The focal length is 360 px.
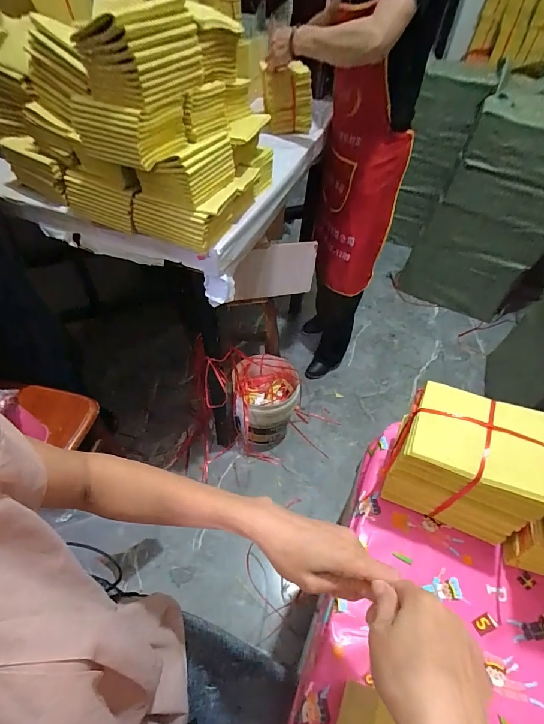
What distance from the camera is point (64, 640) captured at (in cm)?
18.8

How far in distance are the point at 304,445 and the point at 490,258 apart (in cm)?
115.2

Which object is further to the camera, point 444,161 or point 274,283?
point 444,161

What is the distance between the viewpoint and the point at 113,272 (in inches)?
59.15

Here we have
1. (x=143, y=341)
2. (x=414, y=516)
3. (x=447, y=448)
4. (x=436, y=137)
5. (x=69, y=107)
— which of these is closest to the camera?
(x=447, y=448)

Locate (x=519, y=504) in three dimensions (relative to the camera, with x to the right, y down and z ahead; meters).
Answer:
(0.272, 0.164, 0.380)

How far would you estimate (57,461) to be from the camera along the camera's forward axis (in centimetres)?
33.1

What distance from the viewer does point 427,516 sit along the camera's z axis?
1.562ft

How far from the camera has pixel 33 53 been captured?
79.1 centimetres

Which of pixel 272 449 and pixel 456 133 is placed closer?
pixel 272 449

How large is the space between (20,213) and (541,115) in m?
1.740

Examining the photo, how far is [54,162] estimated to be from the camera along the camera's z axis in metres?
0.821

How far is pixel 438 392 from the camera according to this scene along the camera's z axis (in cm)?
46.6

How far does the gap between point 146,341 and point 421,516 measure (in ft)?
4.535

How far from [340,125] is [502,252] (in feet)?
3.058

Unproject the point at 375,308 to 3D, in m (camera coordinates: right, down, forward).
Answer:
(0.505, -0.223, 1.881)

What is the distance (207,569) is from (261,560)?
182mm

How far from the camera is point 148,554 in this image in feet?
3.485

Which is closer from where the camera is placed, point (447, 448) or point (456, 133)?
point (447, 448)

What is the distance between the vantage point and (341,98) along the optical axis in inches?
43.50

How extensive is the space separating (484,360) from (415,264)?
0.577 m

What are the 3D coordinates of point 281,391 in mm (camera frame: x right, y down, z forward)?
(31, 132, 1322)

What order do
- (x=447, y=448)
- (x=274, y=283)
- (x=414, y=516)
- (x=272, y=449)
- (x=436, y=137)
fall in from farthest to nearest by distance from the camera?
(x=436, y=137), (x=272, y=449), (x=274, y=283), (x=414, y=516), (x=447, y=448)
